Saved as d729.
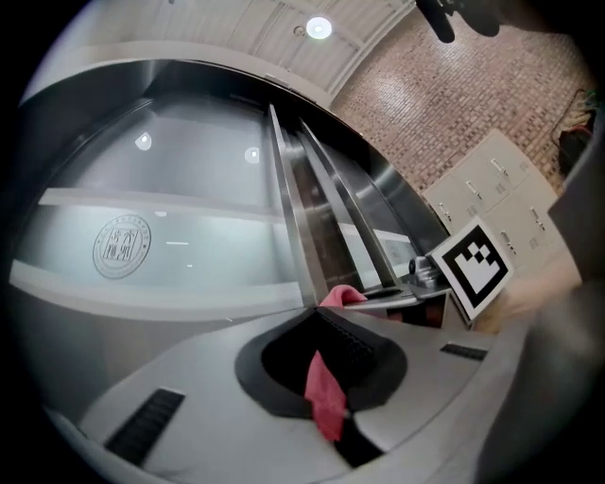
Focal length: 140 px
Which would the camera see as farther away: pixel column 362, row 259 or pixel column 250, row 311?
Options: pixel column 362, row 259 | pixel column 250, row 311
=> pixel column 362, row 259
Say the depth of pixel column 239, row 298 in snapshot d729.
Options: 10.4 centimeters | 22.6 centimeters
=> 22.6 centimeters
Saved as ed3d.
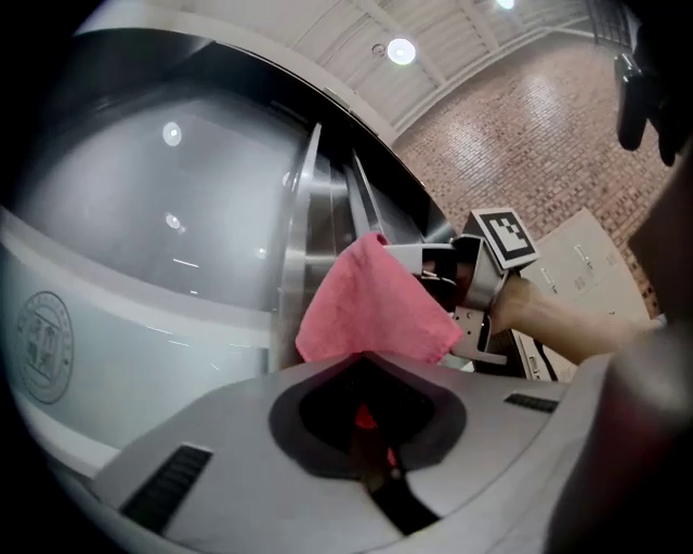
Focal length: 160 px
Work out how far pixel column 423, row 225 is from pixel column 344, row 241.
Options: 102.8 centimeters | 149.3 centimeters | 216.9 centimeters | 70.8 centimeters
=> 102.8 centimeters
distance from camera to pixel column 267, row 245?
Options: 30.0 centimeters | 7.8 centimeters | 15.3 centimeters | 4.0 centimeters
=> 30.0 centimeters
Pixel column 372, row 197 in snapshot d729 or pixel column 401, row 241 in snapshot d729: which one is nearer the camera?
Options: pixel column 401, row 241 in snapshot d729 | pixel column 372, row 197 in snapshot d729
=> pixel column 401, row 241 in snapshot d729
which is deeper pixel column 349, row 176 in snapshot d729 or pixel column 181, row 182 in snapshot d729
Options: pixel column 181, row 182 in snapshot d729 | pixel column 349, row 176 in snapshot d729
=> pixel column 349, row 176 in snapshot d729
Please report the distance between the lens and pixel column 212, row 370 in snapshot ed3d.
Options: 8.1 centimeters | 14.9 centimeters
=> 14.9 centimeters
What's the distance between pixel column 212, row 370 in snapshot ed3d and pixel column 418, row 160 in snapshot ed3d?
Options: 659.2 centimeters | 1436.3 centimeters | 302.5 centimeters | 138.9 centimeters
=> 302.5 centimeters
